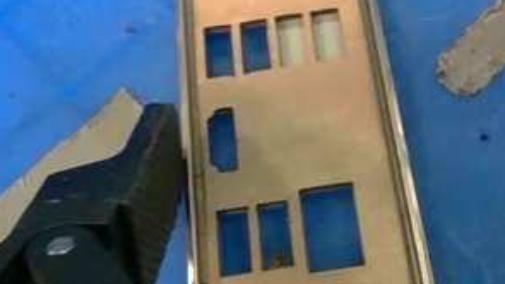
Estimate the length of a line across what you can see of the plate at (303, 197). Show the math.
Physical span: about 4.7 cm
Opposite edges: (193, 204), (407, 170)
Span in the image = sqrt((407 - 193)^2 + (204 - 170)^2) = 217 px
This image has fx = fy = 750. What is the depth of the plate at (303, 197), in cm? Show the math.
Depth = focal length * physical span / span in the image = 750 * 4.7 / 217 = 16.2 cm
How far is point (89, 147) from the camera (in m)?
0.173
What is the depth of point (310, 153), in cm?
16.5
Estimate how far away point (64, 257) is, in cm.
10.6
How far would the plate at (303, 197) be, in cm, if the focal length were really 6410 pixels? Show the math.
Depth = focal length * physical span / span in the image = 6410 * 4.7 / 217 = 138.8 cm
